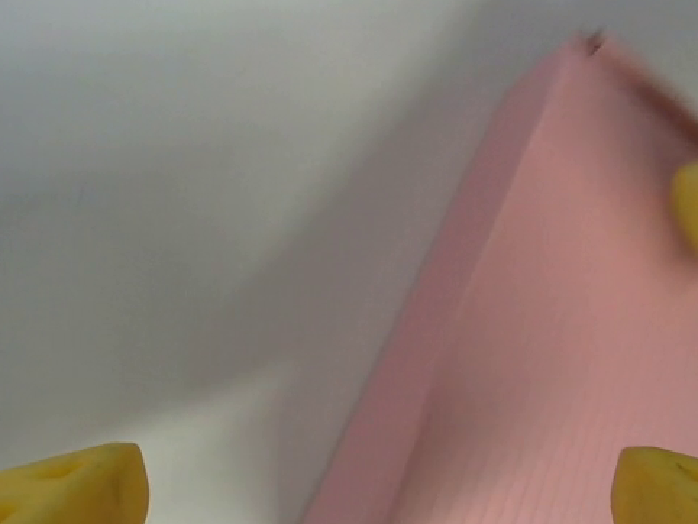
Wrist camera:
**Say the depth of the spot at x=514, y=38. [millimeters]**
roughly 180 millimeters

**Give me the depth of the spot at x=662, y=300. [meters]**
roughly 0.145 meters

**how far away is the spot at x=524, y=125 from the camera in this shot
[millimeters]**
roughly 143 millimeters

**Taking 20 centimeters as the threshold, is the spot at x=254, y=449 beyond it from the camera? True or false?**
false

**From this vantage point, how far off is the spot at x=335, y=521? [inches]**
roughly 4.9 inches

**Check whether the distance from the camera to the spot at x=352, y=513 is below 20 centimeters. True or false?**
true

